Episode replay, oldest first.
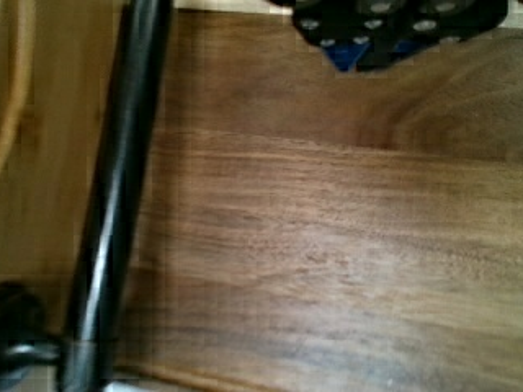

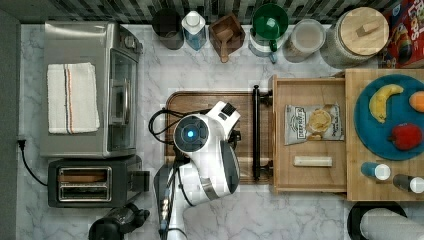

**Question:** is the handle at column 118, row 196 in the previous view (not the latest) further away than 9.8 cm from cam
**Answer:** Yes.

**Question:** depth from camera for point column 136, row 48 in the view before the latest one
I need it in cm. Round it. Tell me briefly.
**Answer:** Maybe 24 cm.

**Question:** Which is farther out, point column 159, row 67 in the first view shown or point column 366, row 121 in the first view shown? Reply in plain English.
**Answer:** Point column 366, row 121 in the first view shown, I'd say.

